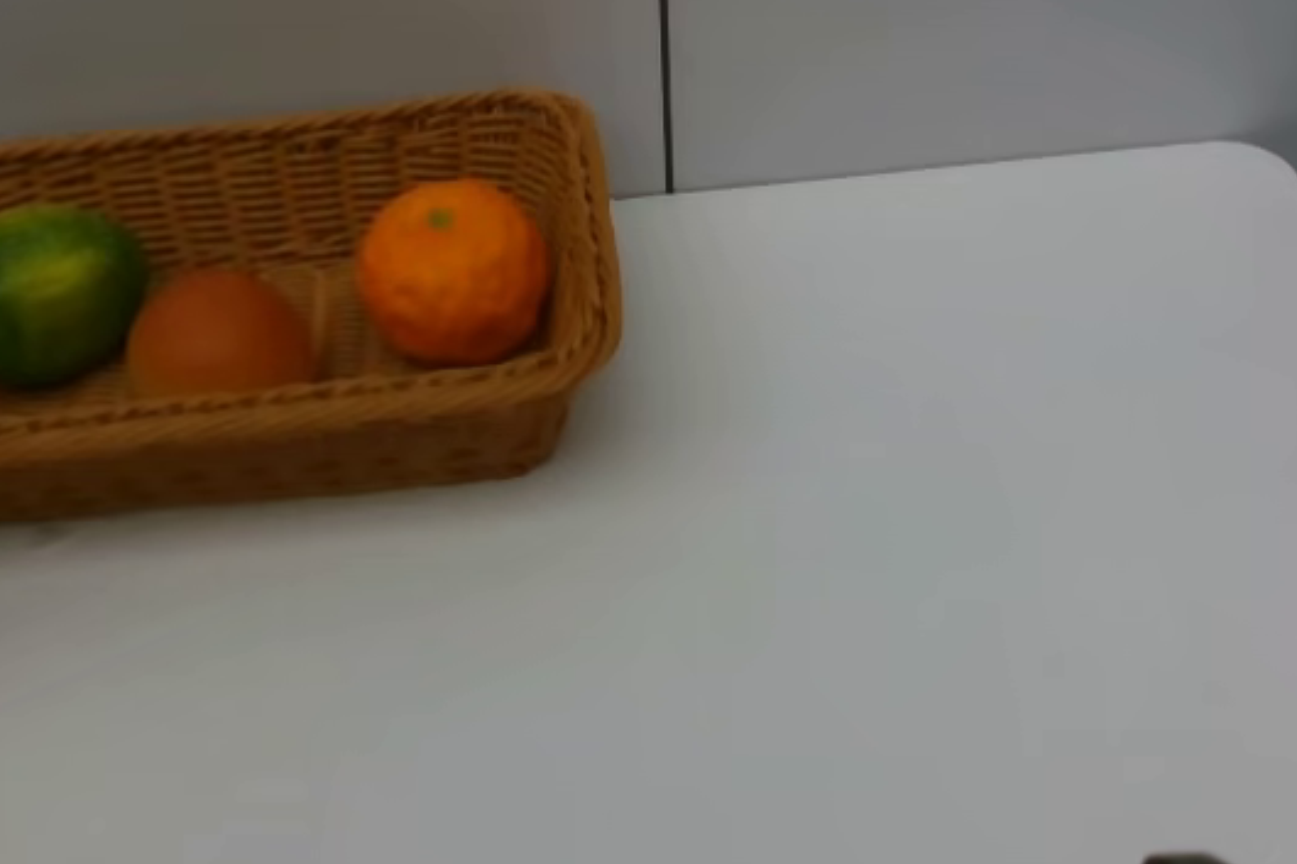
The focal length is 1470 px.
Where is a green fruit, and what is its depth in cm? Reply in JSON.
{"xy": [40, 290], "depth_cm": 57.0}
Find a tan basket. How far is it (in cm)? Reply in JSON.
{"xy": [272, 199], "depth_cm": 65.8}
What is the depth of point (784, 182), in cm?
71.0
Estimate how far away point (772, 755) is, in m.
0.470
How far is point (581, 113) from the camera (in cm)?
63.3
